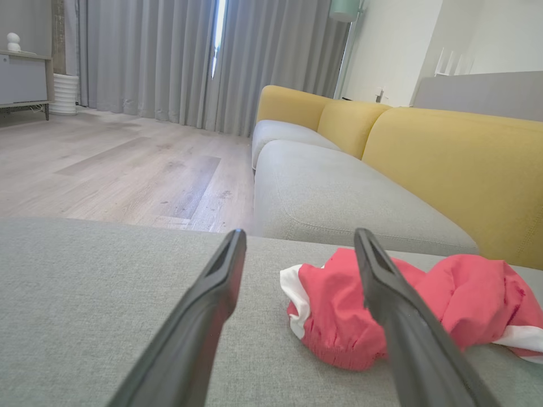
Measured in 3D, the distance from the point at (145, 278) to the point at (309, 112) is 2.635 m.
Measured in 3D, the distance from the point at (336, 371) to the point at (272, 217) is 0.487 m.
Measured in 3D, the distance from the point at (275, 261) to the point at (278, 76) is 3.428 m.
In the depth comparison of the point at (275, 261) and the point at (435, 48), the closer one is the point at (275, 261).
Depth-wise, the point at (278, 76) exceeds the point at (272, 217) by 2.700 m.
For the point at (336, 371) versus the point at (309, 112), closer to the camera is the point at (336, 371).
